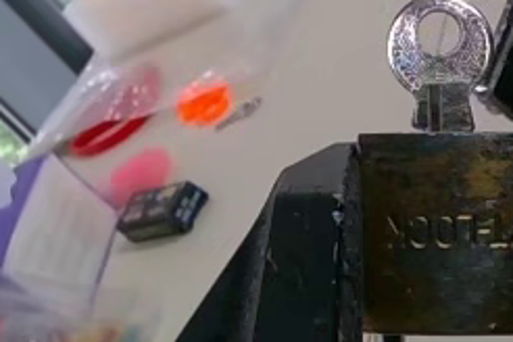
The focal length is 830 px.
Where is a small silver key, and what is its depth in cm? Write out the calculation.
Pixel: (441, 80)
Edges: (391, 63), (489, 63)
Size in pixels = 489 - 391 = 98 px
Real size ≈ 1.4 cm
Depth = focal length × real size / size in pixels = 830 × 1.4 / 98 = 11.9 cm
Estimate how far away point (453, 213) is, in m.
0.093
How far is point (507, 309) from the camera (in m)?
0.095
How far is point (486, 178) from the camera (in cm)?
9.3
